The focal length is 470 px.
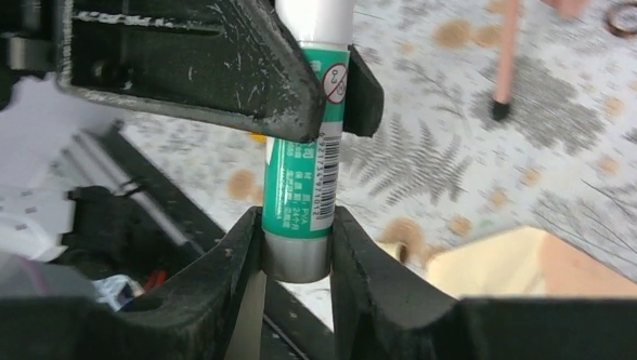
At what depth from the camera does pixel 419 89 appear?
51.9 cm

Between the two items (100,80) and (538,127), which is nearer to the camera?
(100,80)

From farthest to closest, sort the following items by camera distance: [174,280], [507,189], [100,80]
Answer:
[507,189] > [100,80] > [174,280]

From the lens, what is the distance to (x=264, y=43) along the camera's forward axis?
105mm

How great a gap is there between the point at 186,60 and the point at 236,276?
2.47 inches

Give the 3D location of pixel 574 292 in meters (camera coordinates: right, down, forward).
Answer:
(0.207, 0.091, 0.390)

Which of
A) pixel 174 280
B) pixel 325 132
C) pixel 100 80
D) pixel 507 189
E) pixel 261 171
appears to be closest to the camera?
pixel 174 280

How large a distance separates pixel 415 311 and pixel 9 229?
461 millimetres

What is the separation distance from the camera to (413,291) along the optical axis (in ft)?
0.270

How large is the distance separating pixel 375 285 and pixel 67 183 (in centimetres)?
76.0

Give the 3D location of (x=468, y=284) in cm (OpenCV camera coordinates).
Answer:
(13.0, 9.1, 41.7)

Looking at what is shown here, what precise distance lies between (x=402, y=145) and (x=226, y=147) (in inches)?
9.24

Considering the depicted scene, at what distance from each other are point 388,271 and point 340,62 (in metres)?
0.050

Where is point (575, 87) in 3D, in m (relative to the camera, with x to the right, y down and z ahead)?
(0.244, -0.089, 0.449)

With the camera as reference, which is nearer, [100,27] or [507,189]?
[100,27]

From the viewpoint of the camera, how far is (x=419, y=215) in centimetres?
46.9

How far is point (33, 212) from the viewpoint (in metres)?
0.437

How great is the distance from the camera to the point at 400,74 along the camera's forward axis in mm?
537

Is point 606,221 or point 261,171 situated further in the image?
point 261,171

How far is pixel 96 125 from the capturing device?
30.34 inches

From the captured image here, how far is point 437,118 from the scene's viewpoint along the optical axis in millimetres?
498

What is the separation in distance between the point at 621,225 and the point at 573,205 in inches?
1.48

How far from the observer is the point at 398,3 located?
0.574 metres
